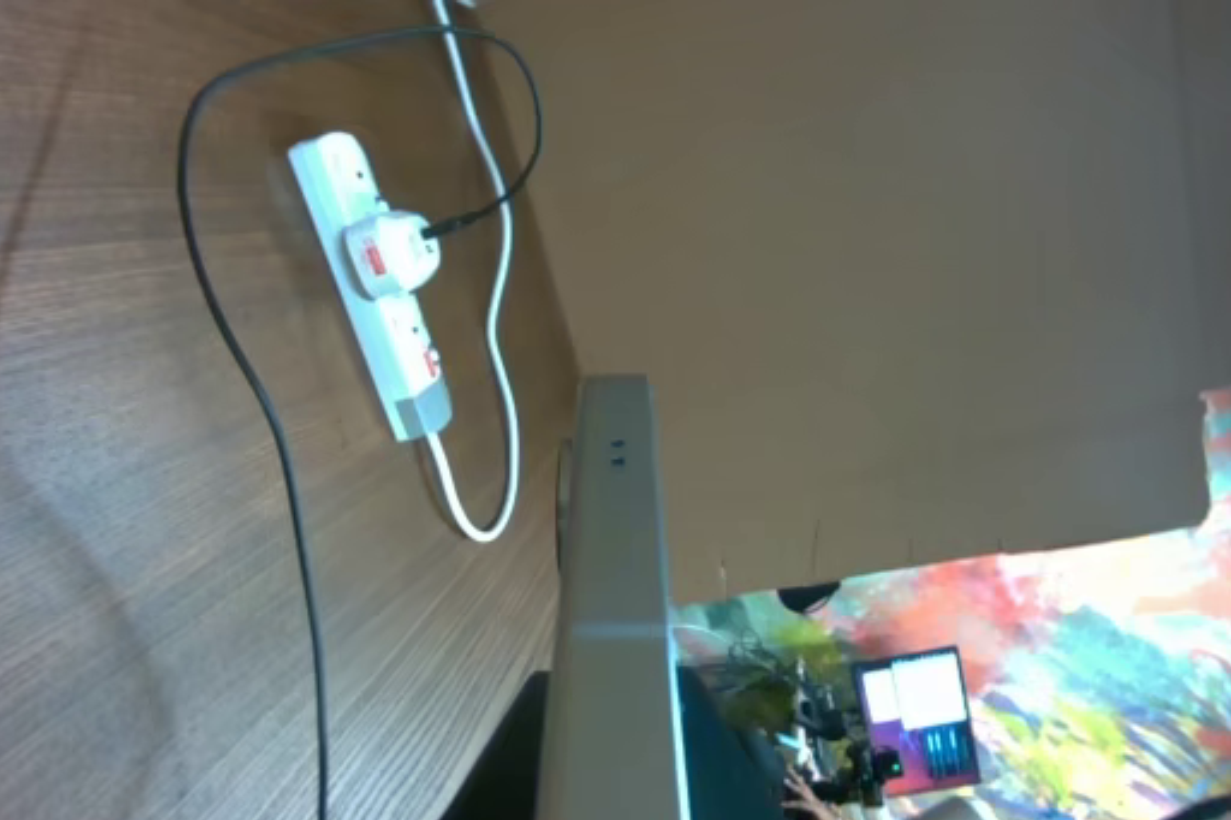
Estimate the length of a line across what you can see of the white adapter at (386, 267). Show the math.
True size ≈ 20.4 cm
Endpoints: (337, 132), (444, 423)
Apparent size = √((444 − 337)² + (423 − 132)²) = 310 px
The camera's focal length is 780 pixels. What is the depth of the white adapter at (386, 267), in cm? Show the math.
Depth = focal length × true size / apparent size = 780 × 20.4 / 310 = 51.3 cm
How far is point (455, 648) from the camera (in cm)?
56.2
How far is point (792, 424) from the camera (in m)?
0.900
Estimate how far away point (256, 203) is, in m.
0.448
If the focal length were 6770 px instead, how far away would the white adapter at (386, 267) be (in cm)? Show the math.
Depth = focal length × true size / apparent size = 6770 × 20.4 / 310 = 445.5 cm
